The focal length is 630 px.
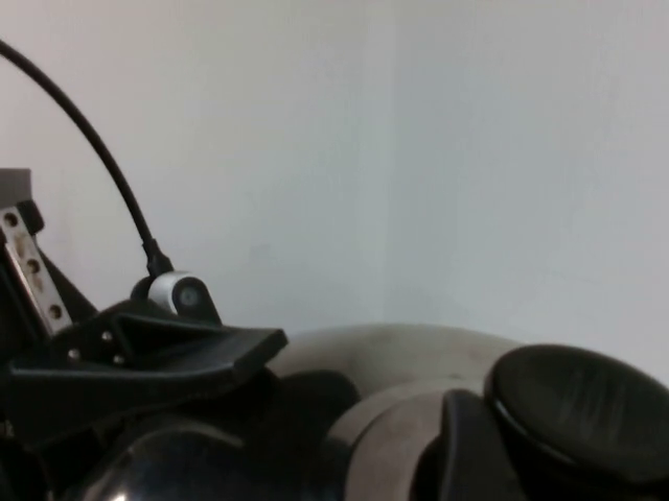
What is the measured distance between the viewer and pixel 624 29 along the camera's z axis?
484mm

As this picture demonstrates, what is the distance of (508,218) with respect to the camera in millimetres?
584

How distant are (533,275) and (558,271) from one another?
24 millimetres

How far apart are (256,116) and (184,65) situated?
84 mm

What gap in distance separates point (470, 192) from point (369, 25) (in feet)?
0.633

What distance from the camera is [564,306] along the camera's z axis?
57.0 centimetres

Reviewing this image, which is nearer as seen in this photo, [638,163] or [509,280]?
[638,163]

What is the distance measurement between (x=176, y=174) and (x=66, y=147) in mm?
106

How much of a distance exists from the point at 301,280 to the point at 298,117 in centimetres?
17.7

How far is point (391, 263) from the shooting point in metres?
0.692

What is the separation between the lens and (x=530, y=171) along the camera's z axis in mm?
560

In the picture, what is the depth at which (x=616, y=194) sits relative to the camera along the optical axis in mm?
518

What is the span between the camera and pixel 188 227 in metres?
0.652

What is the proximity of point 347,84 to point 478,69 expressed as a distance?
14.6cm

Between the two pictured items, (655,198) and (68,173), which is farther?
(68,173)

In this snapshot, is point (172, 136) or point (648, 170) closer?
point (648, 170)

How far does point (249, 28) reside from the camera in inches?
24.36

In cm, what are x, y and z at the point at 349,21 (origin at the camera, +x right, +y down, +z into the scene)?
(2.1, -25.0, 63.9)

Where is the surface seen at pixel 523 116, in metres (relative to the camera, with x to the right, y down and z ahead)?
(0.170, -0.132, 0.552)

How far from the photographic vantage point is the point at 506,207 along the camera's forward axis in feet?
1.912

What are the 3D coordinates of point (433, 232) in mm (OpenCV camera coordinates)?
(107, -36, 645)
